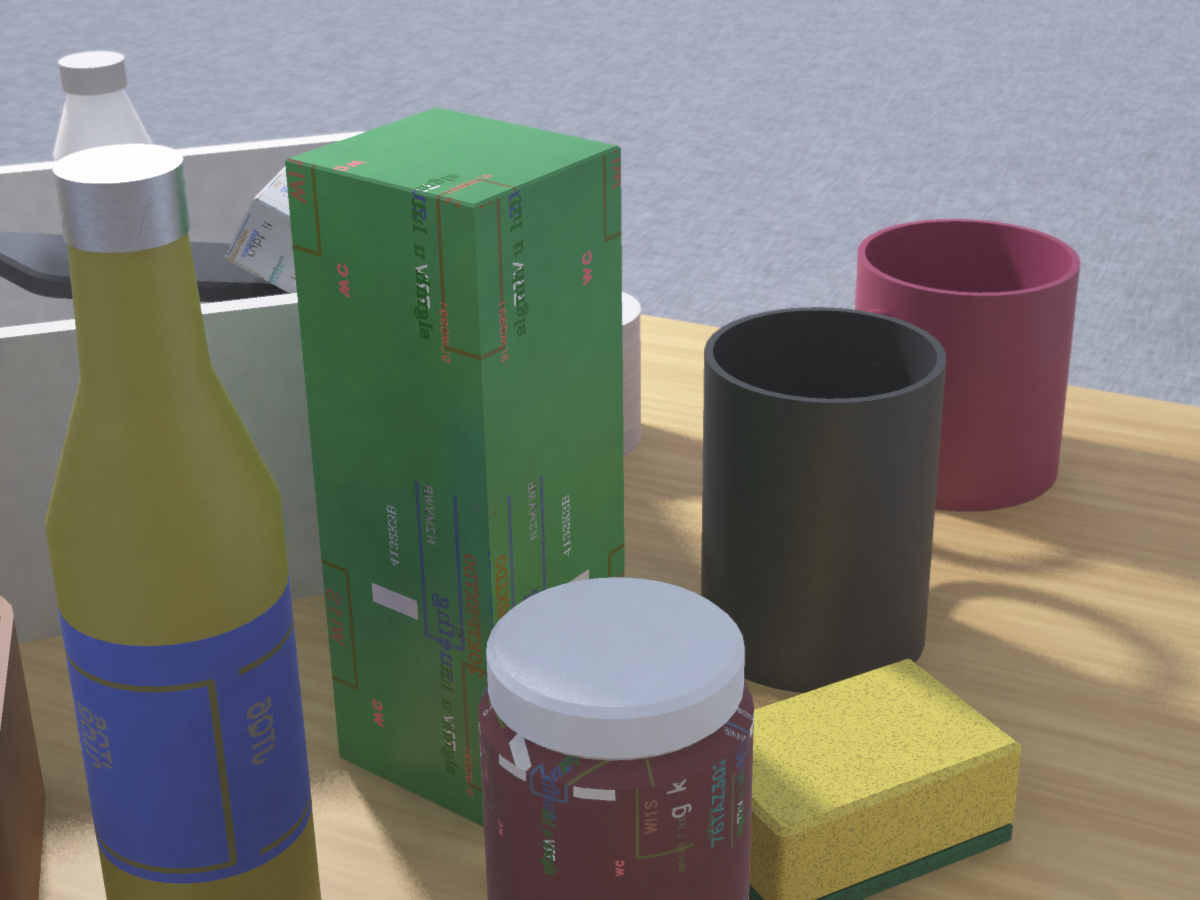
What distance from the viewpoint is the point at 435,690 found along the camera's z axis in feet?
1.880

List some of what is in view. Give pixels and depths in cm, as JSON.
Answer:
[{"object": "jar", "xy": [616, 747], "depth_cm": 43.4}]

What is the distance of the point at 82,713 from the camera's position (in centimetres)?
49.0

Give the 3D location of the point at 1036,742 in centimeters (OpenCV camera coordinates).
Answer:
(14.5, 9.7, 62.1)

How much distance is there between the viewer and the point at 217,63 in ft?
13.787

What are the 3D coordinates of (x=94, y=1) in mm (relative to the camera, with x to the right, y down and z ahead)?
(-1296, -1150, 4778)

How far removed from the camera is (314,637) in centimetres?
68.6

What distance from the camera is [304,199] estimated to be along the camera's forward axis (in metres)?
0.528

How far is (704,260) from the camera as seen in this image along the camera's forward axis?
3032mm

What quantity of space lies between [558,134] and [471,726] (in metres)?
0.180

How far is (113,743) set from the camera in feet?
1.589

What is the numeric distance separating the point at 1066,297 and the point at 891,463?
0.558 feet

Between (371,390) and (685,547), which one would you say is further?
(685,547)

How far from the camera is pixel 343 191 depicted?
517 mm

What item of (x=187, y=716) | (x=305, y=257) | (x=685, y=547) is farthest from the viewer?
(x=685, y=547)

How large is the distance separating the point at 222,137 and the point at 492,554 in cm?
329.6

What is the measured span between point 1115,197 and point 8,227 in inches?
108.62

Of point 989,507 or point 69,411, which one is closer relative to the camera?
point 69,411
